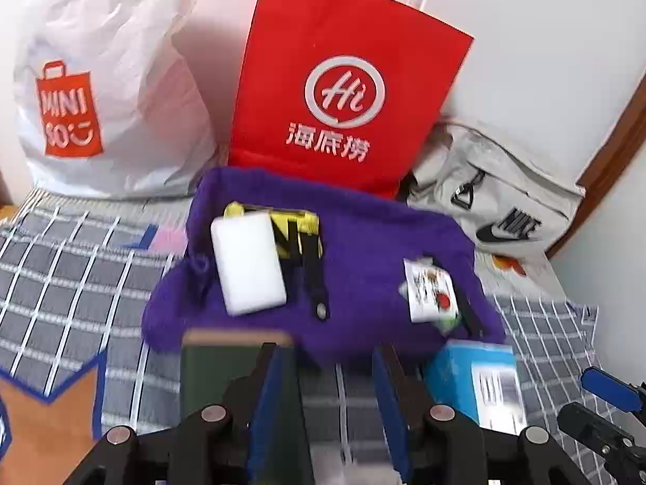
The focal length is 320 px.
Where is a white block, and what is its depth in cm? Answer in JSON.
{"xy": [242, 240], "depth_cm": 25.5}
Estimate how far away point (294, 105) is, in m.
0.317
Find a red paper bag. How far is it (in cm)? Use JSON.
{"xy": [347, 74], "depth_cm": 29.0}
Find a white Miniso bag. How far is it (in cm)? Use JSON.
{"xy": [111, 110], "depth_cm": 20.7}
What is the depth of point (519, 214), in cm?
42.3
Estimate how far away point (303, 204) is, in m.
0.384
